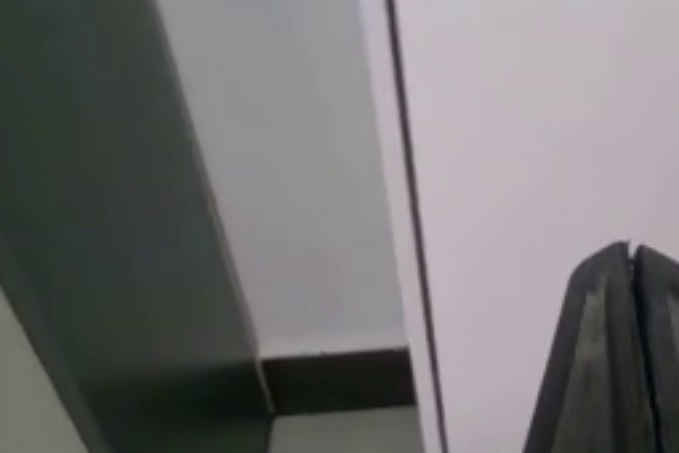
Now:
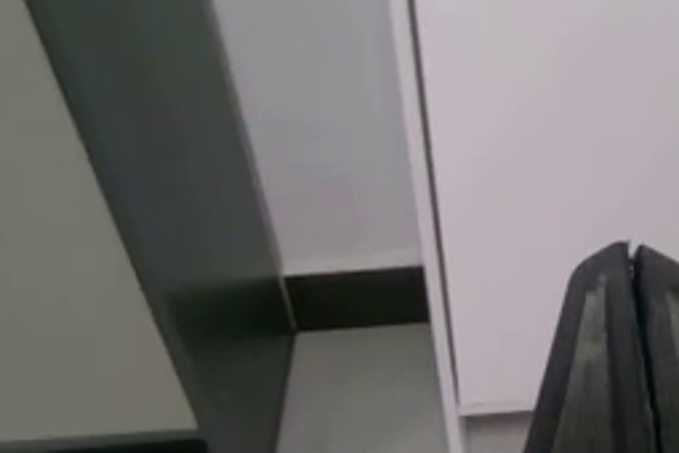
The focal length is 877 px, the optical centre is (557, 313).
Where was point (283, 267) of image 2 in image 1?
[259, 350]
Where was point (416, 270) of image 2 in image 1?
[404, 353]
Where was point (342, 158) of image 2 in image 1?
[324, 234]
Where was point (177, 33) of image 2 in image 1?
[127, 113]
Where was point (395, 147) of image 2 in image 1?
[384, 223]
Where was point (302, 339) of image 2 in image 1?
[280, 427]
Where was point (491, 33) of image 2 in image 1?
[500, 151]
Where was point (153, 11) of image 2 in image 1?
[95, 95]
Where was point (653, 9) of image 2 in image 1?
out of view
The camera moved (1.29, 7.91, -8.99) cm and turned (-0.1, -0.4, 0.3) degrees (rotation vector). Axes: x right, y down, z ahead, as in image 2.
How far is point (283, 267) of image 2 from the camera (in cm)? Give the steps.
In image 1: (259, 350)
Lens distortion: small
Without the rotation = (259, 350) rotated by (0.1, 0.4, -0.3) degrees = (266, 350)
Parallax in y = 350 - 267 = 83 px
Pixels from centre = 350 - 313 = 37 px
Depth = (focal length × move down - pixels from centre × move ahead) / parallax = (877 × 7.91 - 37 × (-8.99)) / 83 = (6937.07 - (-332.63)) / 83 = 7269.7 / 83 = 87.6 cm
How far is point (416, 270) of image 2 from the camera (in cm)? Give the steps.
In image 1: (404, 353)
Lens distortion: small
Without the rotation = (404, 353) rotated by (0.1, 0.4, -0.3) degrees = (411, 352)
Parallax in y = 352 - 270 = 82 px
Pixels from centre = 352 - 313 = 39 px
Depth = (focal length × move down - pixels from centre × move ahead) / parallax = (877 × 7.91 - 39 × (-8.99)) / 82 = (6937.07 - (-350.61)) / 82 = 7287.68 / 82 = 88.9 cm
